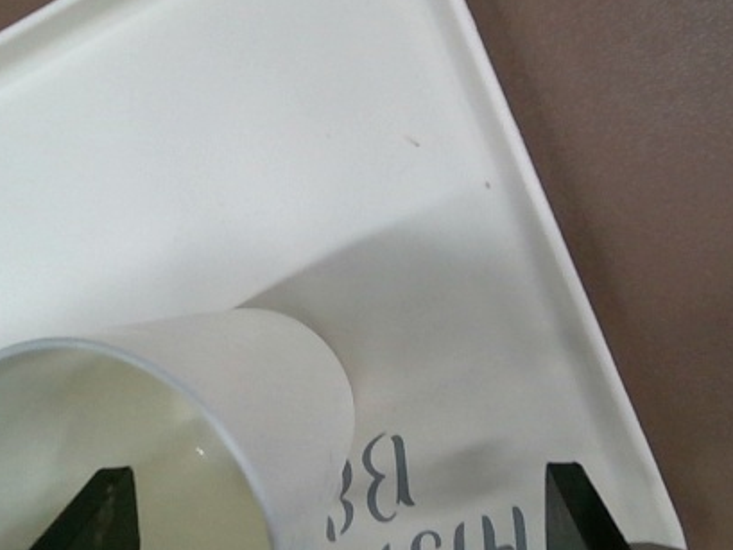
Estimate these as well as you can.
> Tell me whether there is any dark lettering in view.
Yes, there is some dark grey lettering near the bottom.
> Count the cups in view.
One cup.
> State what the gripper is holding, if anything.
The gripper doesn't appear to be holding anything; its dark fingers are apart.
> Which of these two is further from the camera: the spot at x=101, y=68, the spot at x=581, y=74?
the spot at x=101, y=68
